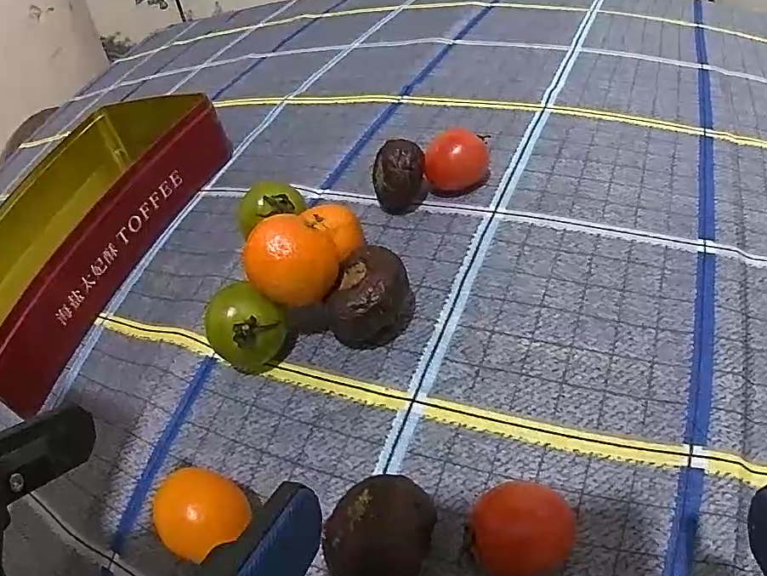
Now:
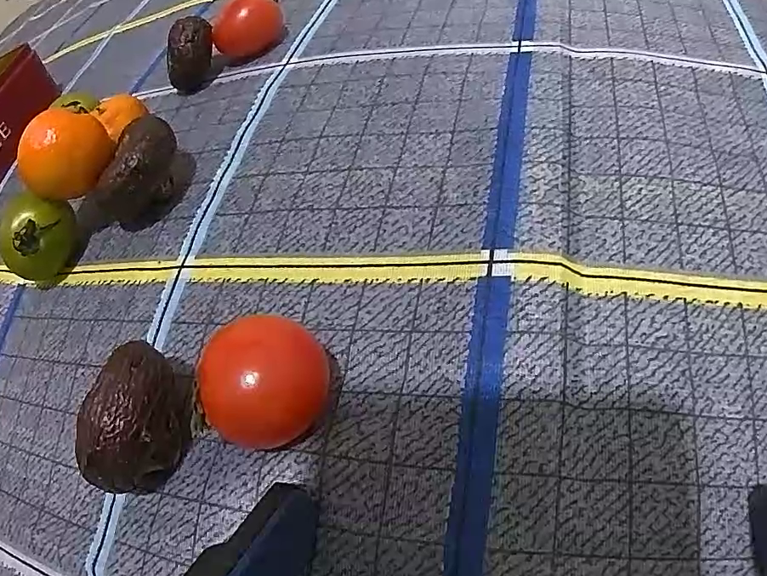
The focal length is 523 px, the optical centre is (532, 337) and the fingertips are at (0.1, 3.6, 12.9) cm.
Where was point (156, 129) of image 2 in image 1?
[394, 267]
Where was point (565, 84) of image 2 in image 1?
[742, 294]
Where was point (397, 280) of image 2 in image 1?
[617, 458]
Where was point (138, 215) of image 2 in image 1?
[361, 336]
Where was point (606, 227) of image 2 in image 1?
out of view
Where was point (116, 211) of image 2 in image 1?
[338, 326]
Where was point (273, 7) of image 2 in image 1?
[482, 148]
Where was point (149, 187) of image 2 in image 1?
[385, 321]
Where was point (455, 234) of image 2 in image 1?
[662, 426]
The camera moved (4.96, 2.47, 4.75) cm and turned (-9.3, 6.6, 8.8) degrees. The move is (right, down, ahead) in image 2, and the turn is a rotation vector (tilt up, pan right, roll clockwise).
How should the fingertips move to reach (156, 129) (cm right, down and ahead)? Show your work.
Match in image 1: (394, 267)
Lens distortion: too large to triangulate
Depth ≈ 13.6 cm
Right of the camera ≈ -13.0 cm
Down from the camera ≈ -7.2 cm
From the fingertips = (right, down, depth) − fingertips = (-13.0, -7.2, 13.6) − (0.1, 3.6, 12.9) = (-13.1, -10.8, 0.7) cm
If I closed now, would that point be between the fingertips? no
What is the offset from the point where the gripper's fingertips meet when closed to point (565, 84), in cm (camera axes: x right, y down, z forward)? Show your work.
Match in image 1: (742, 294)
Lens distortion: too large to triangulate
Depth ≈ 17.5 cm
Right of the camera ≈ 1.2 cm
Down from the camera ≈ -9.2 cm
From the fingertips = (right, down, depth) − fingertips = (1.2, -9.2, 17.5) − (0.1, 3.6, 12.9) = (1.1, -12.8, 4.6) cm
If I closed now, would that point be between the fingertips? no
